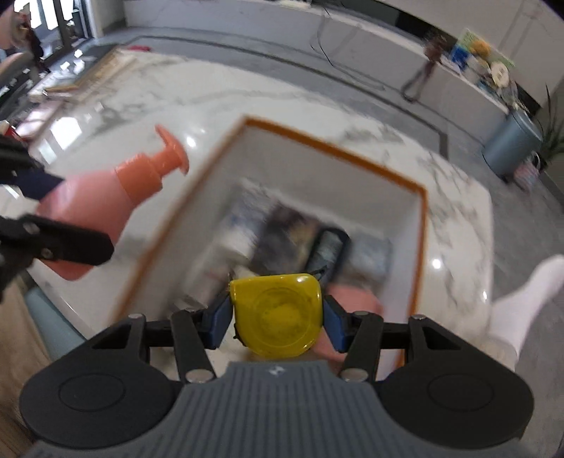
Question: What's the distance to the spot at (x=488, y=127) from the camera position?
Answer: approximately 114.3 centimeters

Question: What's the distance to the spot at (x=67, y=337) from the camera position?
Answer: approximately 24.1 centimeters

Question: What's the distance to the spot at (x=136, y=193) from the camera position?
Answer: approximately 11.9 centimeters

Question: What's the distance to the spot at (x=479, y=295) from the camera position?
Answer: approximately 33.1 centimeters

